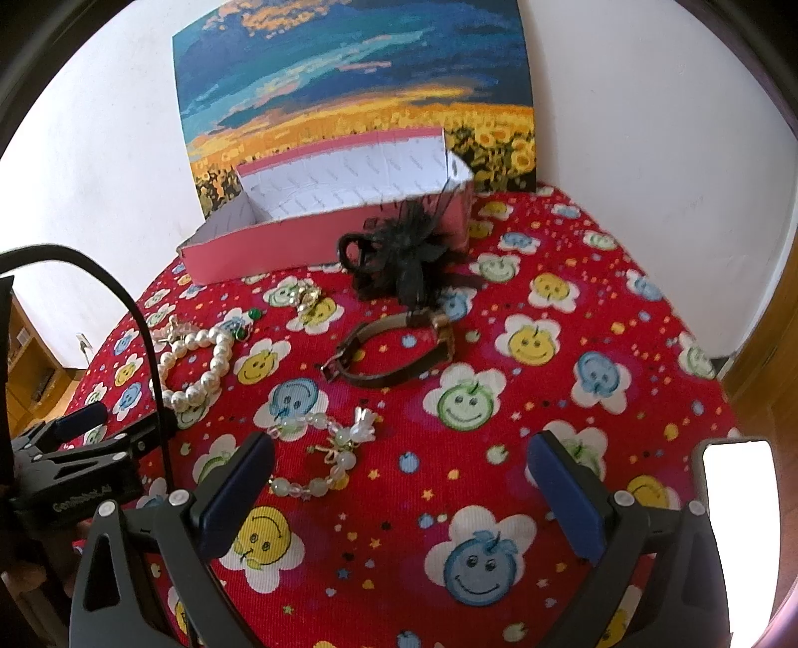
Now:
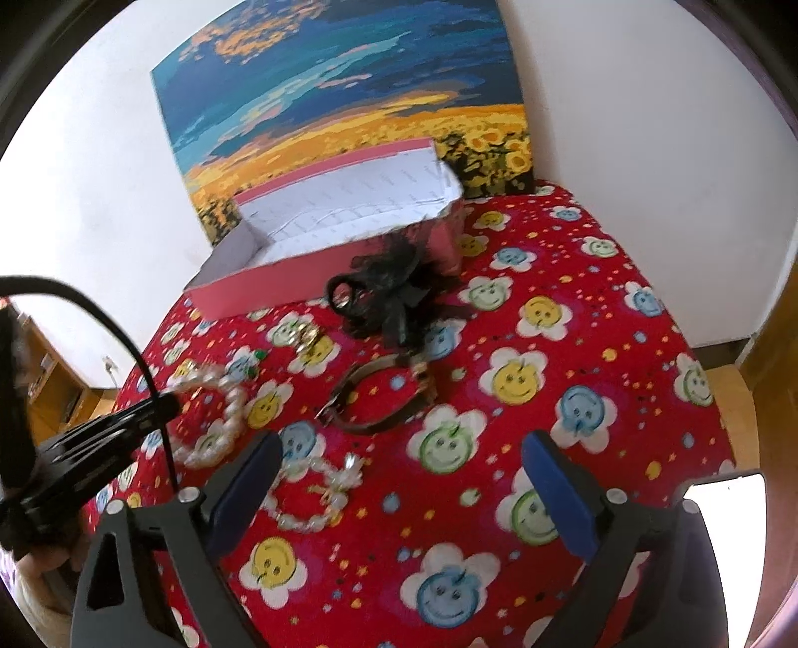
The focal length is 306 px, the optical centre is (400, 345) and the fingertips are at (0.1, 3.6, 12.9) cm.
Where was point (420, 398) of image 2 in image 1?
[439, 351]
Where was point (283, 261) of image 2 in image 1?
[290, 221]
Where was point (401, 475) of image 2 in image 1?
[418, 432]
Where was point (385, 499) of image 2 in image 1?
[401, 459]
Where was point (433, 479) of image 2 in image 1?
[455, 436]
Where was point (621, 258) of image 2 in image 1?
[620, 252]
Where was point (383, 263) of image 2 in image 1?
[398, 226]
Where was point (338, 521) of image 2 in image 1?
[344, 485]
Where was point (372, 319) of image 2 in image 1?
[385, 276]
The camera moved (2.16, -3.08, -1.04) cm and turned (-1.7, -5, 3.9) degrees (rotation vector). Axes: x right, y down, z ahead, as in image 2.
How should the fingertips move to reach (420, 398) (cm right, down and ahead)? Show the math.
Match in image 1: (439, 351)
Lens distortion: small
Without the rotation = (439, 351) rotated by (1.7, 5, -3.9) degrees = (467, 338)
Disparity in y = 338 - 398 = -60 px
Pixels from centre = 338 - 345 = -7 px
Depth = (focal length * move down - pixels from centre * move ahead) / disparity = (306 * (-3.08) - (-7) * (-1.04)) / (-60) = (-942.48 - 7.28) / (-60) = -949.76 / (-60) = 15.8 cm
Right of the camera = (x - centre x) * depth / focal length = (420 - 400) * 15.8 / 306 = 1.0 cm
Down from the camera = (y - centre y) * depth / focal length = (398 - 345) * 15.8 / 306 = 2.7 cm
From the fingertips = (right, down, depth) - fingertips = (1.0, 2.7, 15.8) - (0.1, 3.6, 12.9) = (0.9, -0.9, 2.9) cm
Would the fingertips close on that exact spot? no
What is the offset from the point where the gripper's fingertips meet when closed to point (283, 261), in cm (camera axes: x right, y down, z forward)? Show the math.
Match in image 1: (290, 221)
Lens distortion: too large to triangulate
Depth by eye: about 23.1 cm
Right of the camera: about -9.5 cm
Down from the camera: about -6.8 cm
From the fingertips = (right, down, depth) - fingertips = (-9.5, -6.8, 23.1) - (0.1, 3.6, 12.9) = (-9.6, -10.4, 10.2) cm
Would the fingertips close on that exact spot? no
